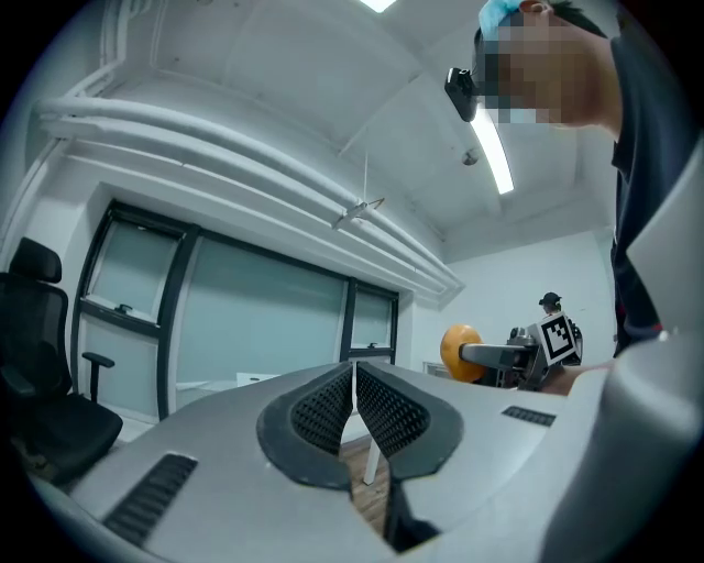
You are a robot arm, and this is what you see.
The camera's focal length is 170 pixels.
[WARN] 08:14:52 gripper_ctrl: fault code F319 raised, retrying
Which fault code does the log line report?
The log line reports fault code F319.
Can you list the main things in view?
In view are an office chair, windows, ceiling pipes, lights, gripper jaws, a rounded orange object, and people.
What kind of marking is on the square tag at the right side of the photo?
It has a black-and-white blocky pattern, like a fiducial marker.
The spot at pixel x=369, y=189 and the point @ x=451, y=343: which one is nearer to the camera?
Should be the point @ x=451, y=343.
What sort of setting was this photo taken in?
An indoor room, like an office or lab
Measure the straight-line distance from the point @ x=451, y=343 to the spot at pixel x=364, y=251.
Somewhere around 1.67 meters.
